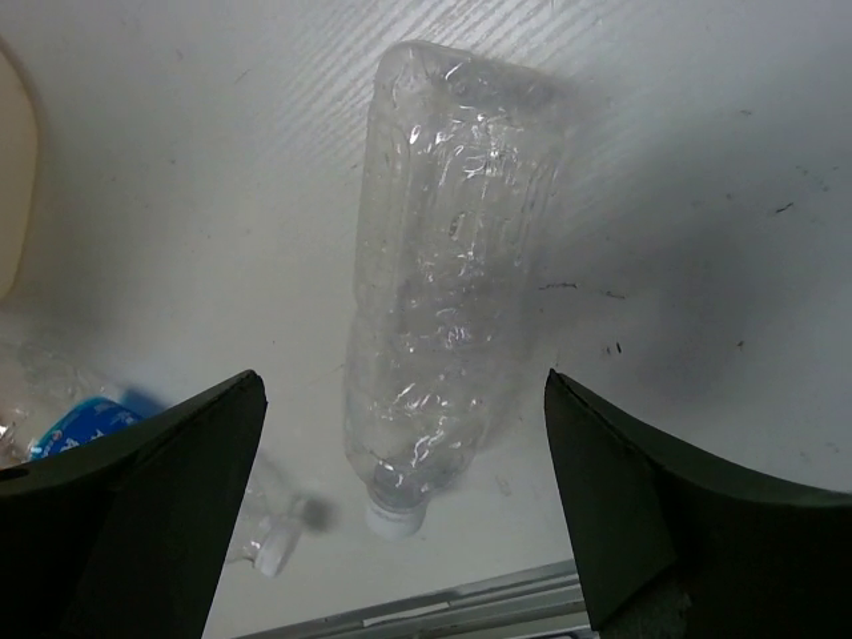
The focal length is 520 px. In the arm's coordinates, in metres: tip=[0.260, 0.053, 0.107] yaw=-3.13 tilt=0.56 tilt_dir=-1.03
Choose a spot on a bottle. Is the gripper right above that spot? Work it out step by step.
Bottle: pixel (466, 129)
Going straight down, the gripper lands at: (476, 285)
Offset right in the picture ≈ -0.006 m
Offset up in the picture ≈ 0.064 m
Picture right, in the arm's axes = (cos(yaw), sin(yaw)) = (cos(-3.13), sin(-3.13)) = (-1.000, -0.012)
Picture up, in the arm's axes = (-sin(yaw), cos(yaw)) = (0.012, -1.000)
Move = offset right * picture right + offset up * picture up = -0.006 * (-1.000, -0.012) + 0.064 * (0.012, -1.000) = (0.007, -0.064) m
New position = tip + move = (0.260, 0.053) + (0.007, -0.064) = (0.267, -0.011) m
Distance to move = sqrt(0.007^2 + (-0.064)^2) = 0.064 m
Lined up (within 0.02 m)? 0.064 >= 0.02, so no
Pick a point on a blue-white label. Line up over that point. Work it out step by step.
Blue-white label: pixel (96, 418)
Going straight down, the gripper lands at: (476, 285)
Offset right in the picture ≈ -0.211 m
Offset up in the picture ≈ -0.094 m
Picture right, in the arm's axes = (cos(yaw), sin(yaw)) = (cos(-3.13), sin(-3.13)) = (-1.000, -0.012)
Picture up, in the arm's axes = (-sin(yaw), cos(yaw)) = (0.012, -1.000)
Move = offset right * picture right + offset up * picture up = -0.211 * (-1.000, -0.012) + (-0.094) * (0.012, -1.000) = (0.210, 0.097) m
New position = tip + move = (0.260, 0.053) + (0.210, 0.097) = (0.470, 0.150) m
Distance to move = sqrt(0.210^2 + 0.097^2) = 0.231 m
Lined up before moving (within 0.02 m)? 0.231 >= 0.02, so no
